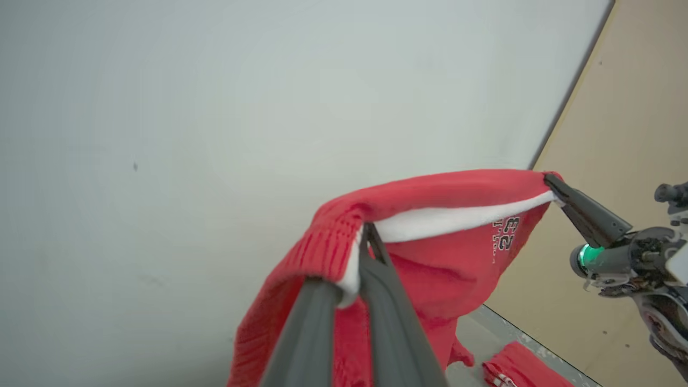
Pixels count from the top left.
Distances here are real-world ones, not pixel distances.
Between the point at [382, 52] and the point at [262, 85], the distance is eight inches.
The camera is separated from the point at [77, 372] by twelve inches.
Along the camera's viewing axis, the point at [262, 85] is twelve inches out.
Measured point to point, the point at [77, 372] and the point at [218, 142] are fourteen inches apart.
